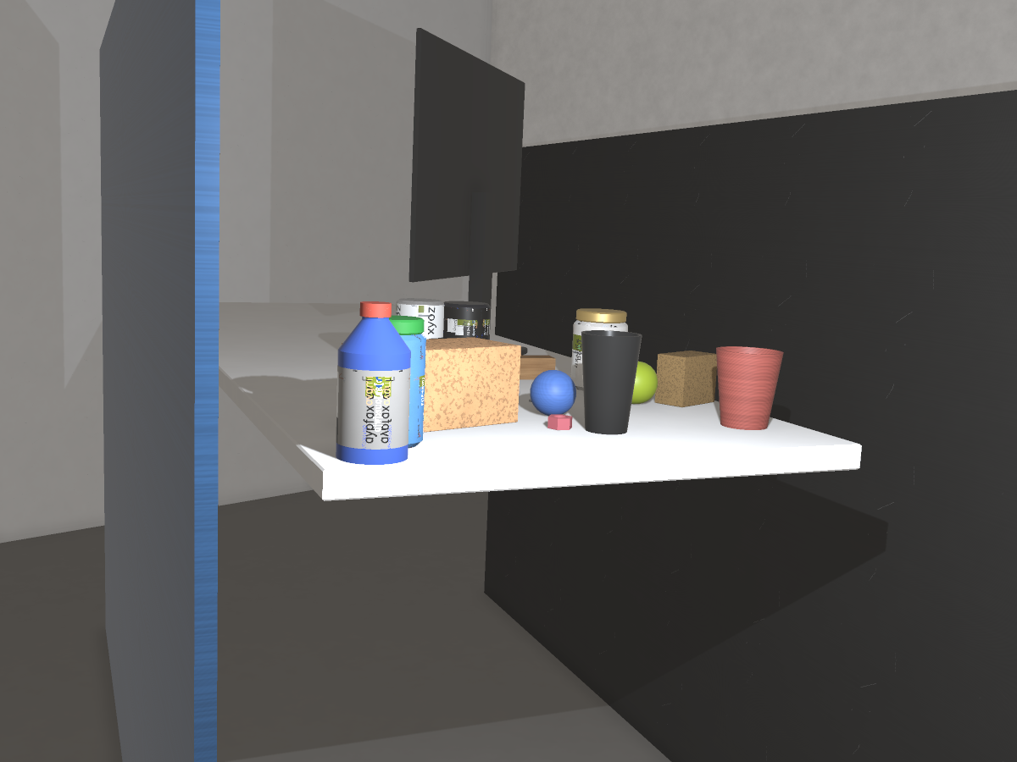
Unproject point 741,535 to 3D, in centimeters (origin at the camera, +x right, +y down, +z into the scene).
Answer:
(42.4, 28.2, 198.8)

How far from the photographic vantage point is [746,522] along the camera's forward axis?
6.471ft

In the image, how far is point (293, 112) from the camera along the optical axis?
400.2 centimetres

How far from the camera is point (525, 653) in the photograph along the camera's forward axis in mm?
2756

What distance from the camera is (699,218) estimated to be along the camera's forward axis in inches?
82.61

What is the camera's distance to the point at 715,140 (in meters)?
2.04

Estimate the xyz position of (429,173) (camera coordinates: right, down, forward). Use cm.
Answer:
(-11.8, -30.9, 162.5)

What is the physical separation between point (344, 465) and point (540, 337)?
1.79 meters

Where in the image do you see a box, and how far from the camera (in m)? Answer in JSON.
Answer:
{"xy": [686, 378], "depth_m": 1.438}

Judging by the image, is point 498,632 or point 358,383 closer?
point 358,383

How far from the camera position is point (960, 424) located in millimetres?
1502

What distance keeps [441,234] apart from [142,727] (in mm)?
858

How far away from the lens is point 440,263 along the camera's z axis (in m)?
1.71

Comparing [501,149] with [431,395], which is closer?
[431,395]

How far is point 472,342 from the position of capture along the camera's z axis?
1.28 meters

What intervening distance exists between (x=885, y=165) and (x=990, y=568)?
1.982ft

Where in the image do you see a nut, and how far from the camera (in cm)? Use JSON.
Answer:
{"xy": [559, 422], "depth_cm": 124.3}

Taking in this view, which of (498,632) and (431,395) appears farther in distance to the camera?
(498,632)

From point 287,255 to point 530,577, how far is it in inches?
70.14
